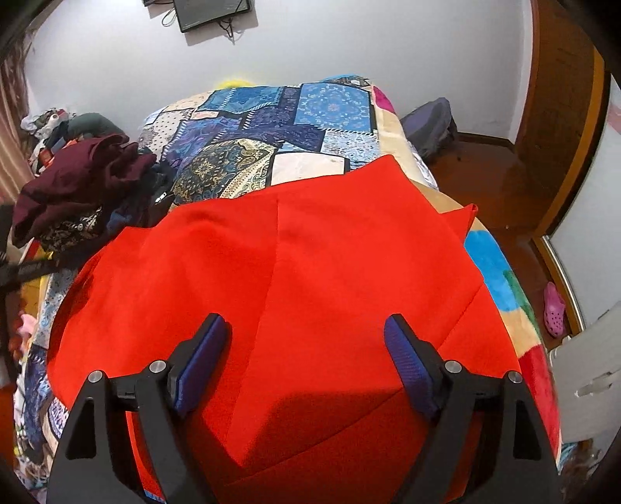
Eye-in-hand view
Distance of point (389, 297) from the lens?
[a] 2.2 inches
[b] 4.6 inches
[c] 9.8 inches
b

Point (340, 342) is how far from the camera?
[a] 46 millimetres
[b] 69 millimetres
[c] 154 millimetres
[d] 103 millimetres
d

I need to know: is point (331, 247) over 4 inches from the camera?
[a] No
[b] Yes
b

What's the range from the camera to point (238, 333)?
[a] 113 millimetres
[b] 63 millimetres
a

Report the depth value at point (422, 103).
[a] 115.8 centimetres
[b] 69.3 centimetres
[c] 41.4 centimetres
a

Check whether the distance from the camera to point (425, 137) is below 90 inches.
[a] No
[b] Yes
b

